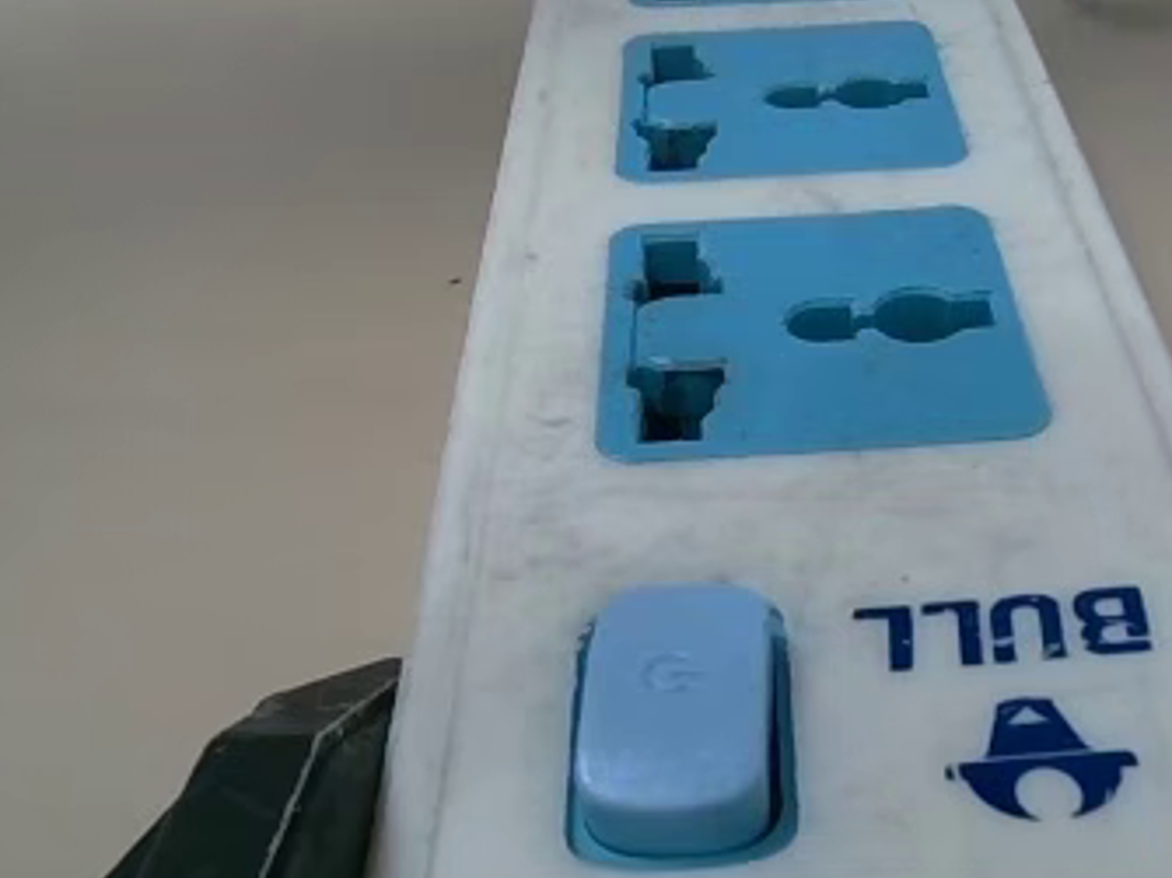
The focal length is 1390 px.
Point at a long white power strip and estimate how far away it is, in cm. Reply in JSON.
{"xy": [876, 844], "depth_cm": 7.0}
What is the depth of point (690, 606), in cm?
7.7
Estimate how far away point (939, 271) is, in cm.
10.9
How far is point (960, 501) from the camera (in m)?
0.09
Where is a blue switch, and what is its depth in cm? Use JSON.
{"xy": [683, 676], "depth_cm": 7.4}
